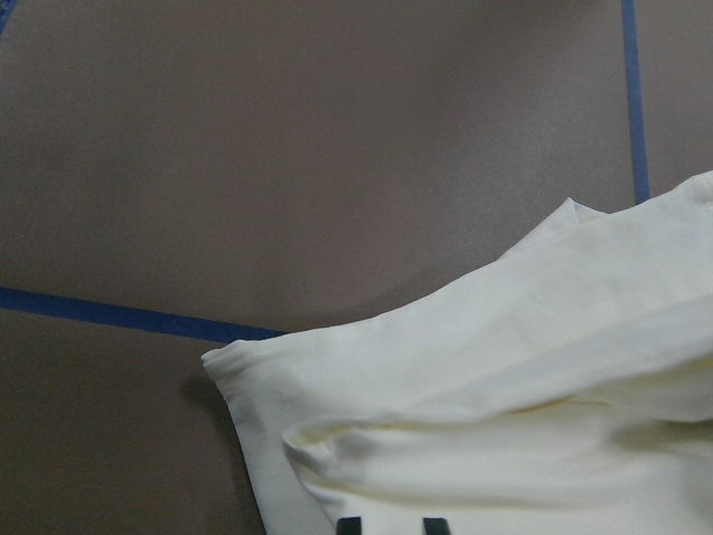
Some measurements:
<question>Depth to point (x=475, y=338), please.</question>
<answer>9.9 inches</answer>
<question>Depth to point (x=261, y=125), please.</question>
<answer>11.8 inches</answer>
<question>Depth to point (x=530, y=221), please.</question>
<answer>11.9 inches</answer>
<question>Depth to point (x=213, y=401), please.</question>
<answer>9.7 inches</answer>
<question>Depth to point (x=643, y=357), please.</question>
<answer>10.3 inches</answer>
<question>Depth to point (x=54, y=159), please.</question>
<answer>10.8 inches</answer>
